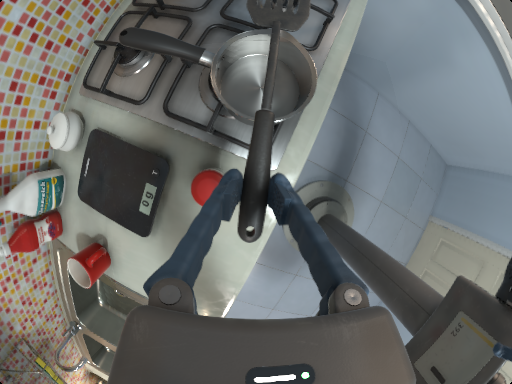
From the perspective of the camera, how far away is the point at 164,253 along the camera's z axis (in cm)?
36.8

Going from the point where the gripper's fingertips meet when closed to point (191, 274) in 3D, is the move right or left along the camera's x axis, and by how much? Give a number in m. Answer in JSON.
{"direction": "left", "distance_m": 0.030}

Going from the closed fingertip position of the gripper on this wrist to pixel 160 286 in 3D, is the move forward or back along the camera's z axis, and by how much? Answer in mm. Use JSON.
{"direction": "back", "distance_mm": 113}

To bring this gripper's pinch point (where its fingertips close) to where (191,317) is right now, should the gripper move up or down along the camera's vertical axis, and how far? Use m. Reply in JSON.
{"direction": "down", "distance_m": 0.043}

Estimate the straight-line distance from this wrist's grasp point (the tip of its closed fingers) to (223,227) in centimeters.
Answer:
21.3

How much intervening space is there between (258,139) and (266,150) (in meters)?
0.012

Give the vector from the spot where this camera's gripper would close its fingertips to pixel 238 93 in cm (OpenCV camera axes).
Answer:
(-2.6, -14.9, 9.5)

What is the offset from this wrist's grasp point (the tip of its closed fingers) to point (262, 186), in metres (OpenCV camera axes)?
(0.007, 0.000, -0.010)

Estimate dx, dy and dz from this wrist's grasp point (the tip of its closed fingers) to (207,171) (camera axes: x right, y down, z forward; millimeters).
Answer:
(-74, -27, 111)

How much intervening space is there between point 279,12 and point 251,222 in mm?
234

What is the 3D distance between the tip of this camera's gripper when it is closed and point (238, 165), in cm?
17.7

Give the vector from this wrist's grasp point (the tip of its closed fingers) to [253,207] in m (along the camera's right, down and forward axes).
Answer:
(-0.001, 0.018, -0.007)

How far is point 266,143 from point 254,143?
0.010m

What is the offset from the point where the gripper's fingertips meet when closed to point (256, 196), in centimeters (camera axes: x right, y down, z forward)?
(0.1, 0.9, -0.9)

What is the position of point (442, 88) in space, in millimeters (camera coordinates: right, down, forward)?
(1121, -622, 636)

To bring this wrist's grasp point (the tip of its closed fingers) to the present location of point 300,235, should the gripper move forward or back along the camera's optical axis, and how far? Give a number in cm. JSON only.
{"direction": "back", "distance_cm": 5.3}

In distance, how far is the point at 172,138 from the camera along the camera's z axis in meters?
0.326

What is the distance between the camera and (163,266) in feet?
0.248

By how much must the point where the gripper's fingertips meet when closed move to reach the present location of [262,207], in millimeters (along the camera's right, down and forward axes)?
(7, 18, -6)

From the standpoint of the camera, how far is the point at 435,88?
0.684m
